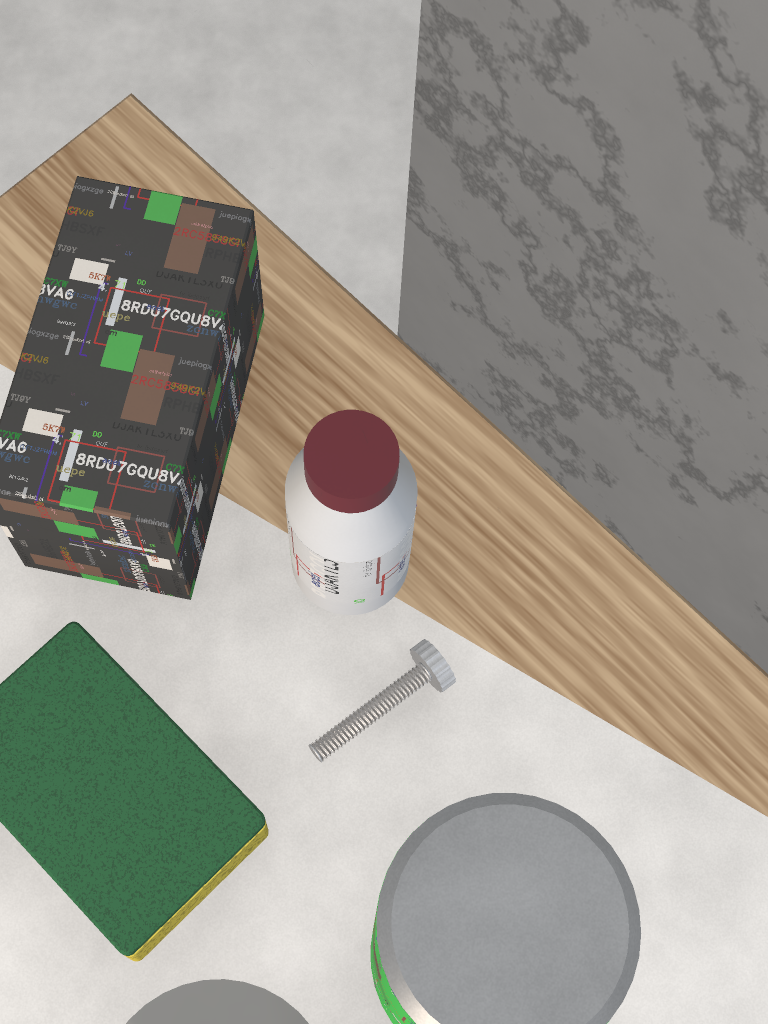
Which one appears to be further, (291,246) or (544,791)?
(291,246)

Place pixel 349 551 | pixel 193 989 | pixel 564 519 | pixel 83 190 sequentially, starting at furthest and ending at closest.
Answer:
1. pixel 564 519
2. pixel 83 190
3. pixel 349 551
4. pixel 193 989

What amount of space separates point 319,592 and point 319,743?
53 millimetres

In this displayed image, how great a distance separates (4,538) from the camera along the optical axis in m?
0.587

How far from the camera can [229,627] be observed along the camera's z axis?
578 millimetres

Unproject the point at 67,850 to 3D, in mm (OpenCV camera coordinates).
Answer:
(-104, 111, 519)

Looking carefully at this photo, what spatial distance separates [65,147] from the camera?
0.647 m

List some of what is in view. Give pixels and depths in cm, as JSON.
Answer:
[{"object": "sponge", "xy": [115, 794], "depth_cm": 52.6}, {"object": "bolt", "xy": [389, 697], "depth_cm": 55.8}]

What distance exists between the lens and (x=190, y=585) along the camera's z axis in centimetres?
57.2

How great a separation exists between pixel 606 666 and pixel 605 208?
0.333 meters

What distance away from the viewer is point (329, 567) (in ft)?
1.741

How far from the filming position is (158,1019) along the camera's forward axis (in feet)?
1.342

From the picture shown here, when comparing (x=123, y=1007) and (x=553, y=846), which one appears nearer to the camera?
(x=553, y=846)

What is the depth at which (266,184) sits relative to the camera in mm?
1653

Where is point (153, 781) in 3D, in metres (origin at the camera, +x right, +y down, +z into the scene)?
(-0.077, 0.090, 0.527)

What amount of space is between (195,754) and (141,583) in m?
0.074

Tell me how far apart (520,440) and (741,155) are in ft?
1.501

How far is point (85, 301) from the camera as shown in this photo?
0.531m
